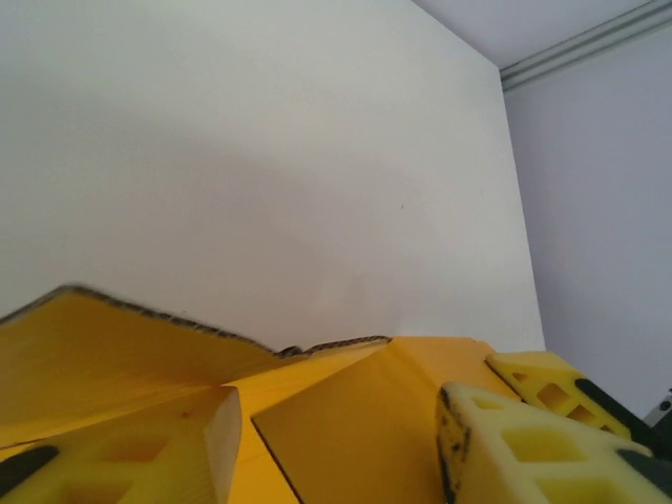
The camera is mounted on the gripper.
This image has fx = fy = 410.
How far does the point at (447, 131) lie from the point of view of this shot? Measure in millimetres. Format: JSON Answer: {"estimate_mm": 515}
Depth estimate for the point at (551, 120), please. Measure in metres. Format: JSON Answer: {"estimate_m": 0.681}
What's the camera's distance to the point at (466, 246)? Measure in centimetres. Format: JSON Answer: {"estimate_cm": 50.4}
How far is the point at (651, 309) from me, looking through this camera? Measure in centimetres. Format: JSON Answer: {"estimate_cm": 58.0}
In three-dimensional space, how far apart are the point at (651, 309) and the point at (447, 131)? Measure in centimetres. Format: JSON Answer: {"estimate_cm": 39.2}
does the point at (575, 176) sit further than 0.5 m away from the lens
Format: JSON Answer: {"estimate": true}
